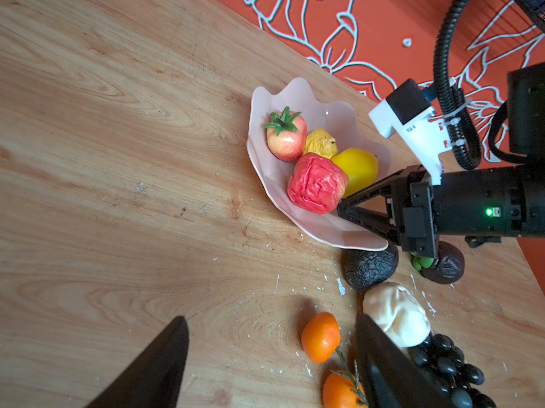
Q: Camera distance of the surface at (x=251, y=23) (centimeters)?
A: It's about 47.2 centimeters away.
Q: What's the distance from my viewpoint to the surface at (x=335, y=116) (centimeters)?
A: Its depth is about 37.8 centimeters.
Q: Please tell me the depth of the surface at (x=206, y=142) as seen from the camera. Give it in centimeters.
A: Somewhere near 29.7 centimeters.
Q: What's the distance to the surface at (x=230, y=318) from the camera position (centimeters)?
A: Somewhere near 22.3 centimeters.
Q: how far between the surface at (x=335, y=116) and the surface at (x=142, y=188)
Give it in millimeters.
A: Best guess: 303 millimeters.
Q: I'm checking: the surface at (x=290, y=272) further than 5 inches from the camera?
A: yep
